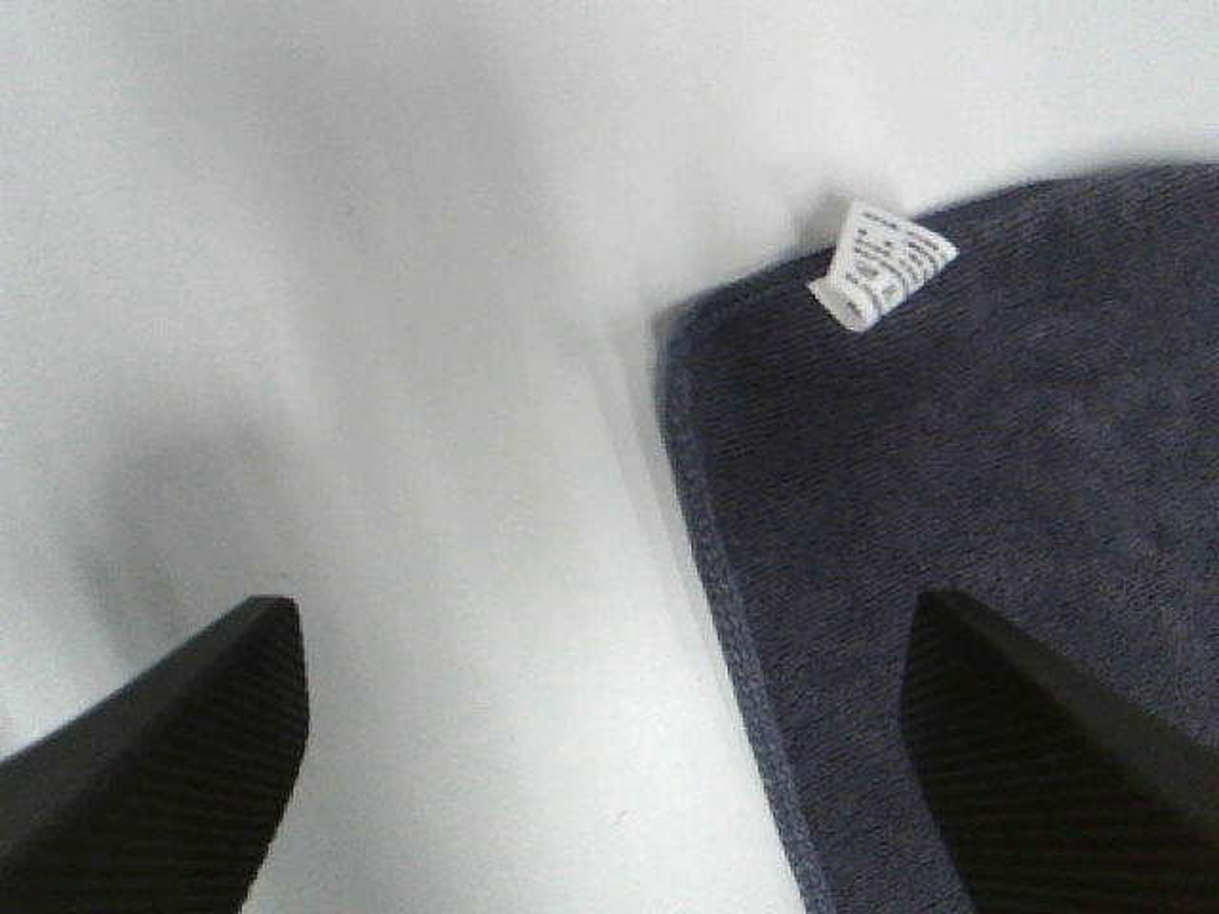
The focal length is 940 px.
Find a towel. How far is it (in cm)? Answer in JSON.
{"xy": [991, 536], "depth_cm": 20.0}
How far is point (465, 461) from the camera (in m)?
0.17
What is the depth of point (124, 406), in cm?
15.8
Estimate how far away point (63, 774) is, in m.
0.08
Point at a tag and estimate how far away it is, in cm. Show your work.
Location: (880, 263)
Opposite edges: (849, 331), (908, 219)
Apparent size = sqrt((908 - 849)^2 + (331 - 219)^2) = 127 px
Actual size ≈ 2.3 cm
Distance = focal length * actual size / apparent size = 940 * 2.3 / 127 = 17.0 cm
